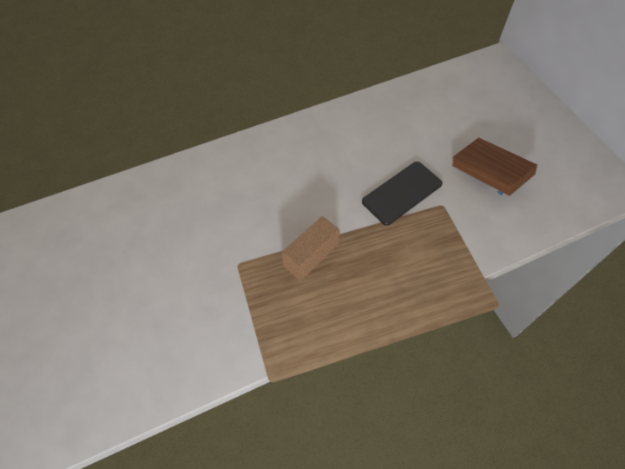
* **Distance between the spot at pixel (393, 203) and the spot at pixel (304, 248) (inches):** 8 in
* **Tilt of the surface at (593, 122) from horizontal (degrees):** 90°
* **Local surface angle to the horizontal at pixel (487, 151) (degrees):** 15°
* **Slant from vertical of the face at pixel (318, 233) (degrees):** 90°
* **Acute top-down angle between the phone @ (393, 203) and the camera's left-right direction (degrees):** 39°
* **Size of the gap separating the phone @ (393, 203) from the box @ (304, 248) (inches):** 4 in
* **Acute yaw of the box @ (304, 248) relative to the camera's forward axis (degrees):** 45°
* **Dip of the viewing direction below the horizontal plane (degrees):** 60°
